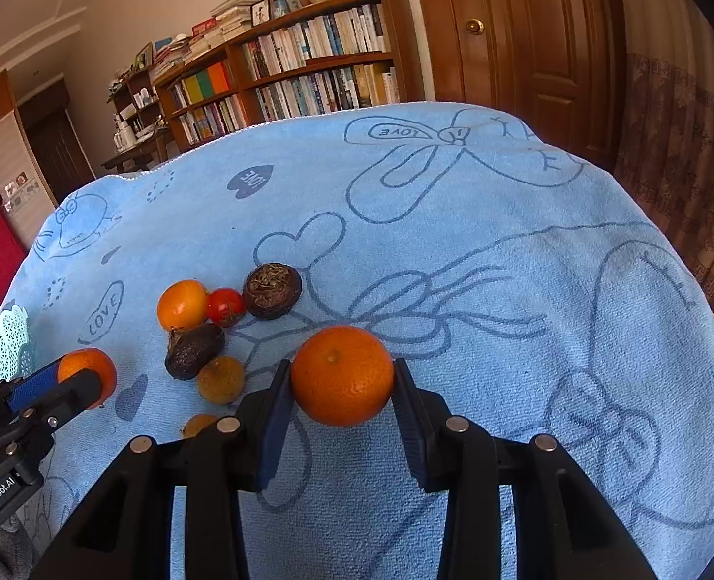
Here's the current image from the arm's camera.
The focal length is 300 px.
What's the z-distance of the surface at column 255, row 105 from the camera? The camera is separated from the surface at column 255, row 105 by 1288 mm.
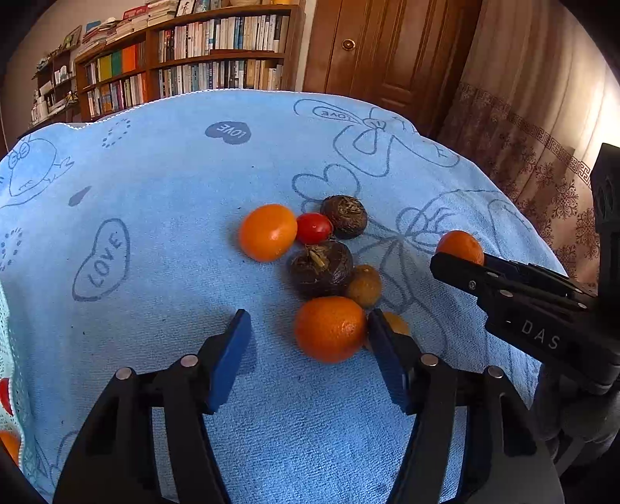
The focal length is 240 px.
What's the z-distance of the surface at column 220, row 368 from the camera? The camera is separated from the surface at column 220, row 368 by 74 mm.
